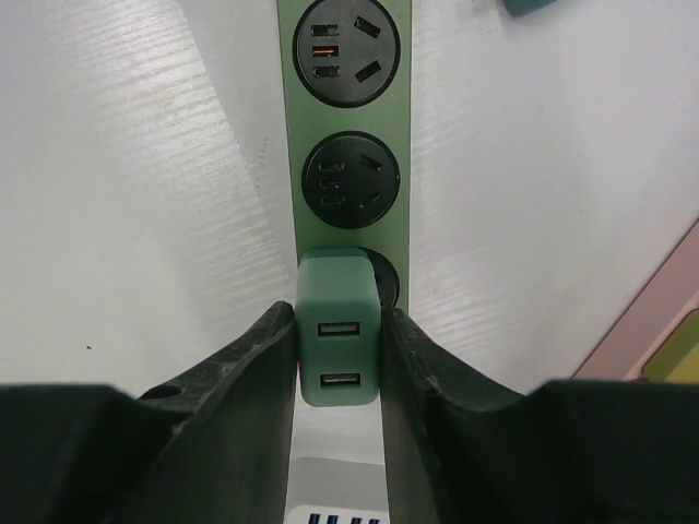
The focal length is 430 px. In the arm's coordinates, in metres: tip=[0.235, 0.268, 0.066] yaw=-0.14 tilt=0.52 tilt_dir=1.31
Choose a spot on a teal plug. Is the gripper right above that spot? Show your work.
Teal plug: at (339, 306)
Going straight down, the gripper lands at: (339, 312)
Offset right in the image ~ -0.001 m
Offset up in the image ~ 0.012 m
Image right, in the arm's axes = (cos(yaw), sin(yaw)) = (cos(-0.14), sin(-0.14)) = (0.990, -0.140)
Image up, in the arm's axes = (-sin(yaw), cos(yaw)) = (0.140, 0.990)
Move = offset right * image right + offset up * image up = -0.001 * (0.990, -0.140) + 0.012 * (0.140, 0.990) = (0.001, 0.012) m
Goal = tip + move = (0.235, 0.268) + (0.001, 0.012) = (0.236, 0.280) m
Distance to move = sqrt(0.001**2 + 0.012**2) = 0.012 m
Lined up (within 0.02 m)? 0.012 < 0.02, so yes
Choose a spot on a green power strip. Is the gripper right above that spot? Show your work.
Green power strip: at (345, 66)
Going straight down, the gripper lands at: (339, 312)
Offset right in the image ~ 0.003 m
Offset up in the image ~ 0.080 m
Image right, in the arm's axes = (cos(yaw), sin(yaw)) = (cos(-0.14), sin(-0.14)) = (0.990, -0.140)
Image up, in the arm's axes = (-sin(yaw), cos(yaw)) = (0.140, 0.990)
Move = offset right * image right + offset up * image up = 0.003 * (0.990, -0.140) + 0.080 * (0.140, 0.990) = (0.014, 0.079) m
Goal = tip + move = (0.235, 0.268) + (0.014, 0.079) = (0.249, 0.347) m
Distance to move = sqrt(0.014**2 + 0.079**2) = 0.080 m
Lined up (within 0.02 m)? 0.080 >= 0.02, so no
